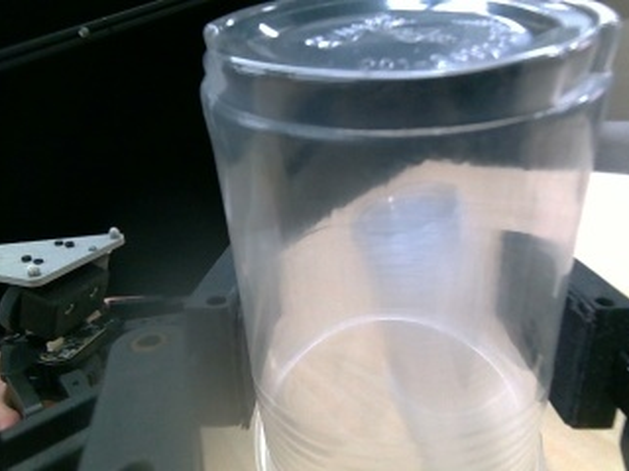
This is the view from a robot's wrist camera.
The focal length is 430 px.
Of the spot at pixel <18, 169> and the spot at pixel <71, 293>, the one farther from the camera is the spot at pixel <18, 169>.
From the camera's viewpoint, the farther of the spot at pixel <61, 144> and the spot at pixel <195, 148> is the spot at pixel <195, 148>.
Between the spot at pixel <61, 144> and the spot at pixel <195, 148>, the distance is 333 mm.
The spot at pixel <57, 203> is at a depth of 1142 mm.
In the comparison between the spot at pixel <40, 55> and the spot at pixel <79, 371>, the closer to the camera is the spot at pixel <79, 371>.
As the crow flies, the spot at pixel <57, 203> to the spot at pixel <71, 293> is 1029 mm.
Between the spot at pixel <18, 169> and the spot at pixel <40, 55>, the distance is 280 mm.
